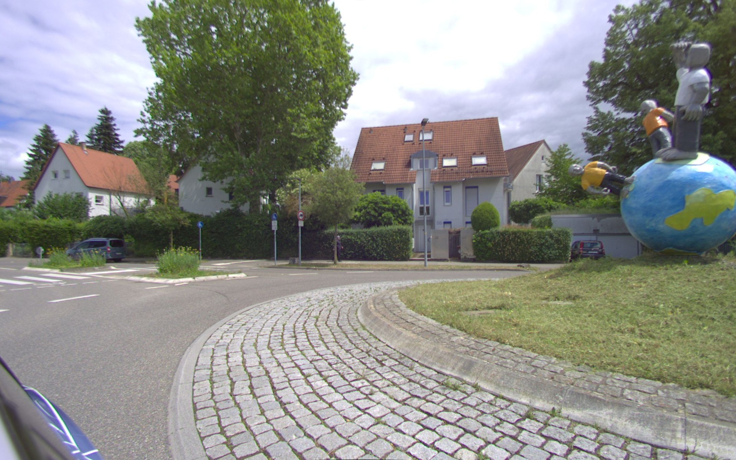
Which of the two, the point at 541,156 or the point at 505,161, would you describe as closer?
the point at 505,161

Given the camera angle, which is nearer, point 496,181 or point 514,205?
point 496,181

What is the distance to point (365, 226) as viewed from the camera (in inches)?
1262

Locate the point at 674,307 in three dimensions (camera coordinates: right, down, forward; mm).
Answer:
(3920, 958, 4805)

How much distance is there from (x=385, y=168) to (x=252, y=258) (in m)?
12.8

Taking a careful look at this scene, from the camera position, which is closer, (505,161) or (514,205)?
(505,161)

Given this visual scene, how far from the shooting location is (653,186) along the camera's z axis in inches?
263

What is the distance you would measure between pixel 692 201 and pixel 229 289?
37.6 feet

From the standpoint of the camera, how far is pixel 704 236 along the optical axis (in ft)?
21.0

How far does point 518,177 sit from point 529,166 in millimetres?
2270

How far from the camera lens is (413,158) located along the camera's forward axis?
31186 millimetres

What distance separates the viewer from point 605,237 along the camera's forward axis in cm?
2790

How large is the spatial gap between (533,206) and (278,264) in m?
26.1

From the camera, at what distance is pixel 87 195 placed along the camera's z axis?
41.3 metres

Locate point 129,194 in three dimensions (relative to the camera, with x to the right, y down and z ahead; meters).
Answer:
(-28.19, -4.00, 46.34)

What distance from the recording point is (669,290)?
17.3 ft

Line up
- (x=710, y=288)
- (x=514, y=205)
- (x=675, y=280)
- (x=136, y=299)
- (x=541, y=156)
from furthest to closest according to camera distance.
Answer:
1. (x=541, y=156)
2. (x=514, y=205)
3. (x=136, y=299)
4. (x=675, y=280)
5. (x=710, y=288)

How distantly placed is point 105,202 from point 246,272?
33.5 m

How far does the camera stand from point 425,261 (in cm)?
2577

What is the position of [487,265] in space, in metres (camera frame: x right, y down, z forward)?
(7.50, 2.15, 22.89)

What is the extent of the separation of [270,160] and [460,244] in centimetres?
1798

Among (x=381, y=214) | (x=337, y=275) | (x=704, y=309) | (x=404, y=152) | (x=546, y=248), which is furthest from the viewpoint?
(x=404, y=152)

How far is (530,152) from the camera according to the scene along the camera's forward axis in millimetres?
47370
